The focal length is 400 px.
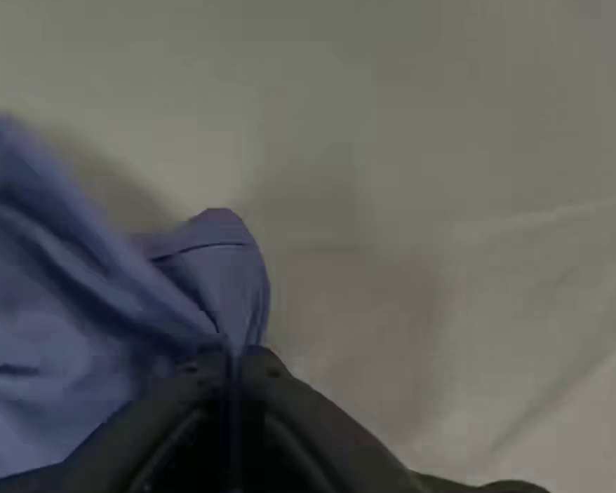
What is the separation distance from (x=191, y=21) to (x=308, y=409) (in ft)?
0.78

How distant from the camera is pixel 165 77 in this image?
0.20 m

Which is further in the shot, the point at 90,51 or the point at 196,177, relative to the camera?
the point at 90,51

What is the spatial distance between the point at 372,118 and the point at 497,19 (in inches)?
7.05

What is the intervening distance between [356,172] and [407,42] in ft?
0.38

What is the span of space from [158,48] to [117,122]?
0.201 ft

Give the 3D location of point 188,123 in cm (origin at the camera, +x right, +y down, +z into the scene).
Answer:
(-6.0, -6.2, 18.9)

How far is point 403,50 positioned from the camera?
234mm

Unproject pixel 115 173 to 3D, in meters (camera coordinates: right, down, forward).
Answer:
(-0.092, -0.033, 0.174)

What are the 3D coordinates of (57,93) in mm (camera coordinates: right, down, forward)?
(-142, -85, 185)

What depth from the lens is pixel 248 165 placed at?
0.609ft

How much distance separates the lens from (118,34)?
0.686 ft

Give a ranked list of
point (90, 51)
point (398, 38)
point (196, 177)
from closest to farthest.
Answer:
point (196, 177), point (90, 51), point (398, 38)

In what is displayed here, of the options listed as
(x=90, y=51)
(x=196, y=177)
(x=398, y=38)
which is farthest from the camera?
(x=398, y=38)

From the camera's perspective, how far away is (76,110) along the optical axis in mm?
182

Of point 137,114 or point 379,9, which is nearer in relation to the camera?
point 137,114

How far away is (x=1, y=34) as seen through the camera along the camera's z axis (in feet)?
0.65

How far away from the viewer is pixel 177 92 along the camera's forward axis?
0.20 metres

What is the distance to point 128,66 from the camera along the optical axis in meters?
0.20

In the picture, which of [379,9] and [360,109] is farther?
[379,9]

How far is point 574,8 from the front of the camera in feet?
1.01

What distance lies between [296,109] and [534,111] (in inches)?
6.33

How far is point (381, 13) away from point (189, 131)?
0.17 m
